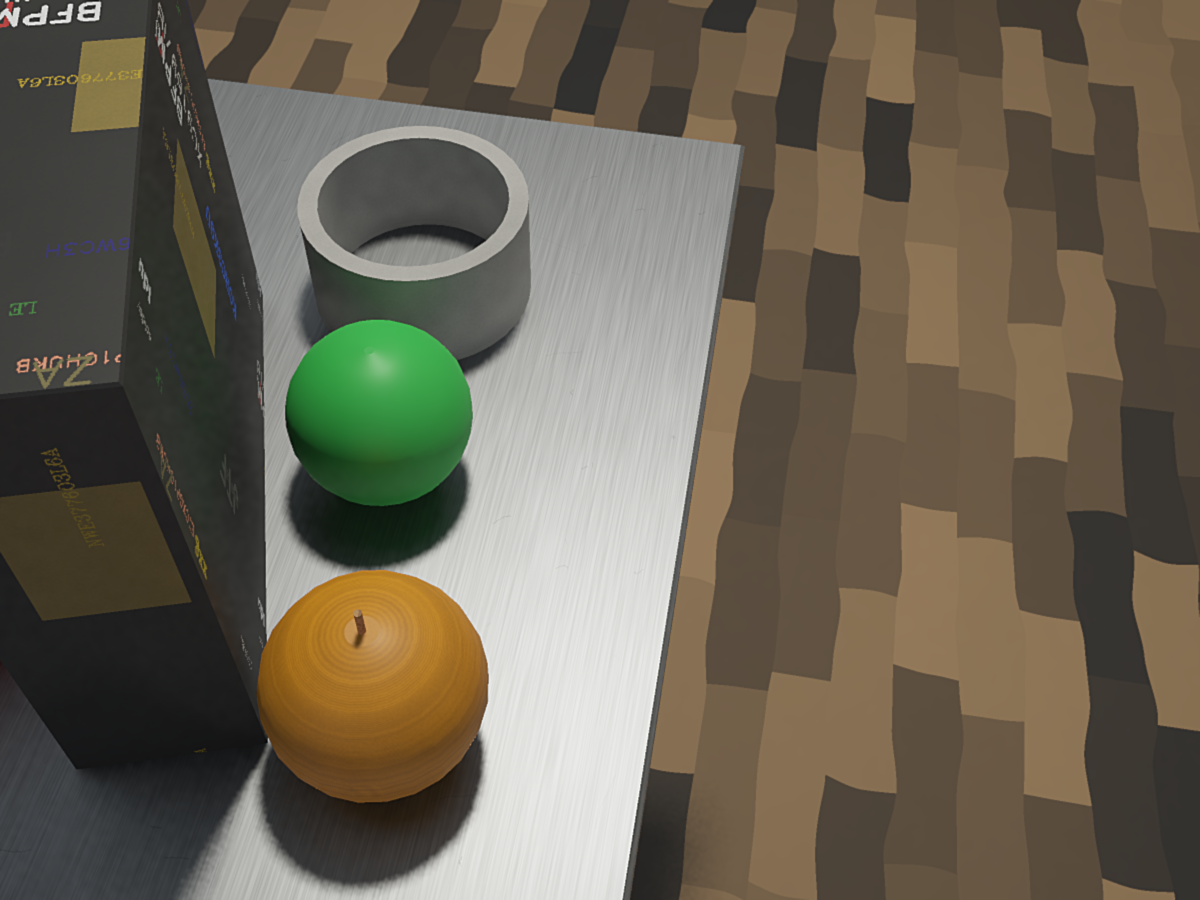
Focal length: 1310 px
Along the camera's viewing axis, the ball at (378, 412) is 441 millimeters out.
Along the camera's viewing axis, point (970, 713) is 1116 millimeters out.
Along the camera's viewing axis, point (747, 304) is 1407 millimeters out.
